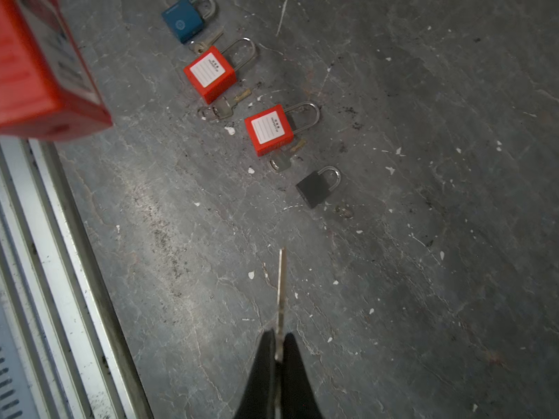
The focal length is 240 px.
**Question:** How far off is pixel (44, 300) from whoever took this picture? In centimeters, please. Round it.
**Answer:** 26

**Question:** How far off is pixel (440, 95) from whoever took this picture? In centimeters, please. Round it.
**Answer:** 30

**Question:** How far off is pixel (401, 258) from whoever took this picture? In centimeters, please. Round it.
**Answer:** 28

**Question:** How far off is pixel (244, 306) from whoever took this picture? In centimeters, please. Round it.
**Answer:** 26

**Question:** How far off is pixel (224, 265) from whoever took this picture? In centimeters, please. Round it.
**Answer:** 27

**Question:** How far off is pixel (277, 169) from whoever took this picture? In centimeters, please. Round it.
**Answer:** 28

